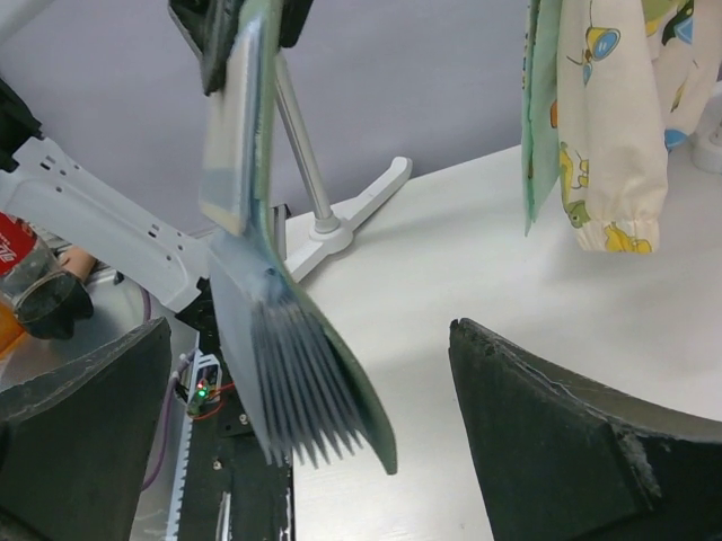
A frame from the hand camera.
larger camera distance the spot at [666, 131] or the spot at [414, 220] = spot at [414, 220]
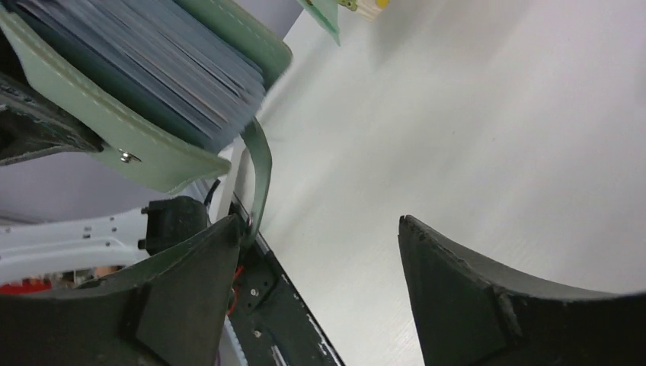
larger camera distance the spot at [497, 348] or the spot at [219, 291] = spot at [219, 291]
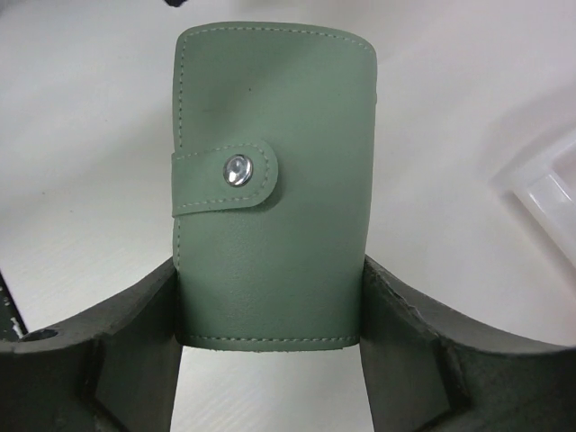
larger camera distance the spot at [31, 86] or the spot at [473, 232] = spot at [31, 86]
